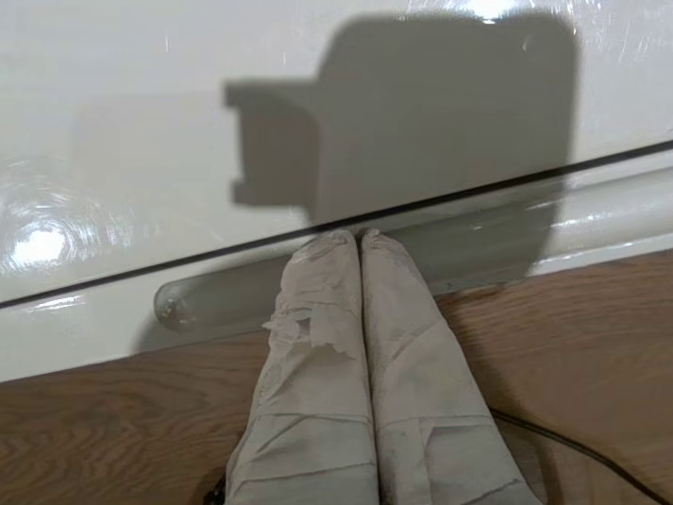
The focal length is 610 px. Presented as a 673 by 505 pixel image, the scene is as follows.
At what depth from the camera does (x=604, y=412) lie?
73.0cm

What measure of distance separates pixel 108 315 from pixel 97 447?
0.588 metres

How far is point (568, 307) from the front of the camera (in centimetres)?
72.2

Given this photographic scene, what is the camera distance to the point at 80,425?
842 millimetres

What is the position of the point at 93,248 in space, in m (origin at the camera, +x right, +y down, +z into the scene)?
(-0.143, -0.002, 0.353)

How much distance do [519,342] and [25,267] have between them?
0.560 m

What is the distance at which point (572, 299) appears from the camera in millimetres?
723

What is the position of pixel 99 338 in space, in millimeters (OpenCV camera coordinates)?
(-147, 53, 368)

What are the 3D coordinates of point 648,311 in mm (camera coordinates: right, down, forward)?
(353, 67, 699)

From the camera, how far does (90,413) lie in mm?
837

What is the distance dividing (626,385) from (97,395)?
27.04 inches

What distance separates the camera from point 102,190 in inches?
13.37

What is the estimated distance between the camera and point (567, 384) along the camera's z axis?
28.80 inches

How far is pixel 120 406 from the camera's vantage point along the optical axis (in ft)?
2.707

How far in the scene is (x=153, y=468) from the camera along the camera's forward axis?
848 mm

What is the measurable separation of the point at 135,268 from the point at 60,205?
0.057 metres
